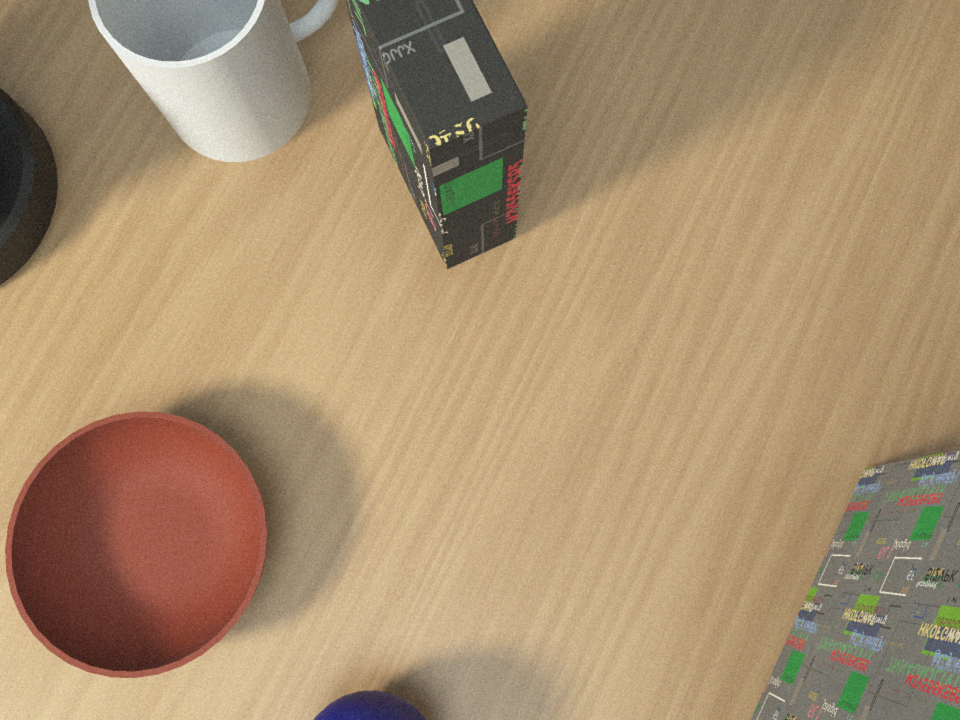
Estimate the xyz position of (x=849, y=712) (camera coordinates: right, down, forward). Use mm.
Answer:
(145, 138, 367)

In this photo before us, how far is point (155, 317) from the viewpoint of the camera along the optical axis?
1.669ft

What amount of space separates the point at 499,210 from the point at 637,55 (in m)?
0.15

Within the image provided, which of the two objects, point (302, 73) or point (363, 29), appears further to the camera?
point (302, 73)

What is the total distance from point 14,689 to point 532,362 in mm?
313

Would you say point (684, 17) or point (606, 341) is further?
point (684, 17)

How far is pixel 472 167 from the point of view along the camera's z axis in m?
0.39

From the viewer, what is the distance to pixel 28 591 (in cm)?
45.3

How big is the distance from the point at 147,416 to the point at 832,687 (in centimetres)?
33.8

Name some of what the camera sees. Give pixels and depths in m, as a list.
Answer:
- box (446,117): 0.357 m

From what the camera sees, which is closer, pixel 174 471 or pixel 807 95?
pixel 174 471

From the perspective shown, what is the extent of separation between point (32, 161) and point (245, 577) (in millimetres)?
246

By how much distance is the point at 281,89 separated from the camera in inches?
19.04

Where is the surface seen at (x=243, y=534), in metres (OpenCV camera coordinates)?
(-0.120, 0.089, 0.475)

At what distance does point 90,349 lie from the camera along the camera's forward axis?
1.659 ft

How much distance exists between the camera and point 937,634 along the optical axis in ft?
1.09

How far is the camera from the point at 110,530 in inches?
19.01

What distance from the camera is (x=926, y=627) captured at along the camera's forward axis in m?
0.34
